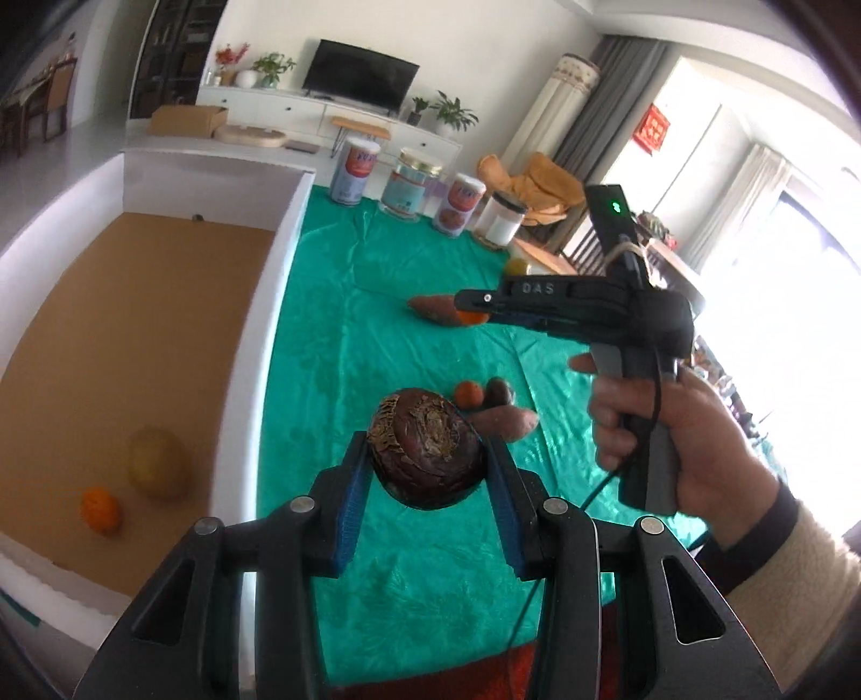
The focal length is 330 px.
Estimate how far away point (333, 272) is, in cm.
40.4
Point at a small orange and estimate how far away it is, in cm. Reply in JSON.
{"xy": [467, 392], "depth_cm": 33.2}
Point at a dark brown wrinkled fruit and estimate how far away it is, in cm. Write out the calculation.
Location: (429, 460)
Opposite edges: (374, 459), (477, 436)
Apparent span = sqrt((477 - 374)^2 + (459 - 436)^2) = 106 px
Physical span: about 3.6 cm
Distance from the camera = focal length * physical span / apparent span = 330 * 3.6 / 106 = 11.2 cm
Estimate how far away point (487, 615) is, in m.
0.204
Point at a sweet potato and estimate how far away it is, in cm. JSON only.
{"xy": [509, 424], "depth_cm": 30.8}
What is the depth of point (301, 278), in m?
0.371
